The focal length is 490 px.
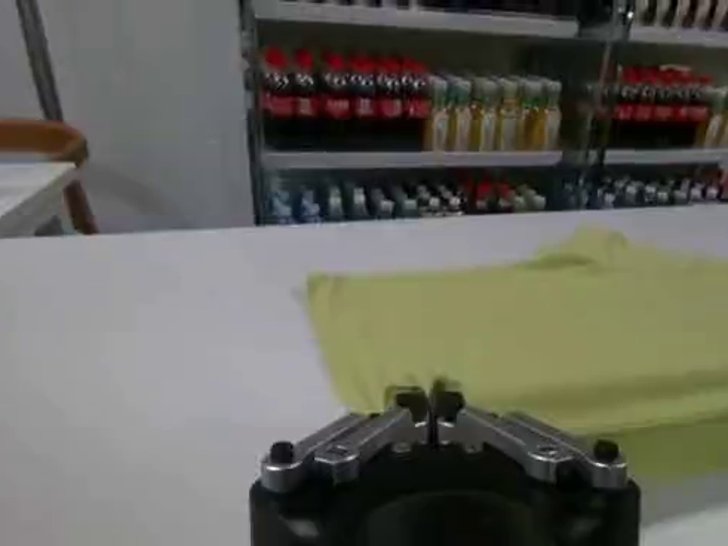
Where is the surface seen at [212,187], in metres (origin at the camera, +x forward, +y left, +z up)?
(1.863, 0.557, 0.316)

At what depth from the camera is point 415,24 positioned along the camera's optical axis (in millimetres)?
1261

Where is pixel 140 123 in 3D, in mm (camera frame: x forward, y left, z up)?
(1743, 767, 513)

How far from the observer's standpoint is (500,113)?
1394mm

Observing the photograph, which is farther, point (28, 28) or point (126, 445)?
point (28, 28)

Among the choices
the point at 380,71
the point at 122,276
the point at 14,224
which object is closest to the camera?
the point at 122,276

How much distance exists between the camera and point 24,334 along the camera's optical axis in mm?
412

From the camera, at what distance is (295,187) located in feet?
5.04

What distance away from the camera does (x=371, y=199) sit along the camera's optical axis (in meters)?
1.50

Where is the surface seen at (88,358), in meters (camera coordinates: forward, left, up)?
(0.383, 0.208, -0.065)

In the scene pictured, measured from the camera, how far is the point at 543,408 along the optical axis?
32.2 cm

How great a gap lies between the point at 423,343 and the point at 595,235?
349mm

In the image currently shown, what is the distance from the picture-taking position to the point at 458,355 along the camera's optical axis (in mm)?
380

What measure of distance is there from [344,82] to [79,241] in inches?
34.79

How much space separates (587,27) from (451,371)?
1346 mm

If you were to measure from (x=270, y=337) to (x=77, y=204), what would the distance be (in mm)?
1182

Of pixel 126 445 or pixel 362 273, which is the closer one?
pixel 126 445

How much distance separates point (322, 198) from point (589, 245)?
98.2 cm

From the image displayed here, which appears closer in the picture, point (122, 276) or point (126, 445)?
point (126, 445)

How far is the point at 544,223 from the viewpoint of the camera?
67.6cm

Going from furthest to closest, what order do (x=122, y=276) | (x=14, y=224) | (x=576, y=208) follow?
(x=576, y=208) → (x=14, y=224) → (x=122, y=276)

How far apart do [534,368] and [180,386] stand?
258 millimetres

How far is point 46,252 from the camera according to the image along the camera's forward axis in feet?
1.82
